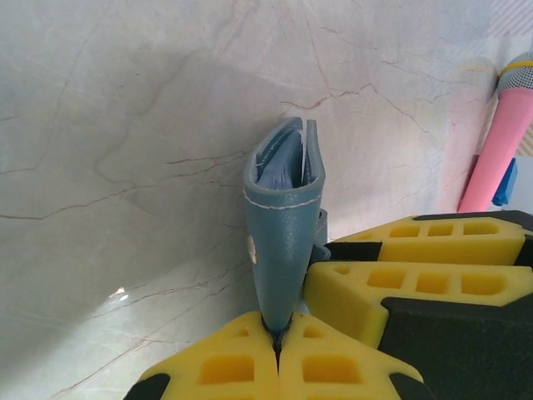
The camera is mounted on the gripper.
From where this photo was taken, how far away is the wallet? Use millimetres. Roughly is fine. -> 70 mm
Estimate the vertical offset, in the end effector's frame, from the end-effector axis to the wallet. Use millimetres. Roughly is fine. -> up by 40 mm
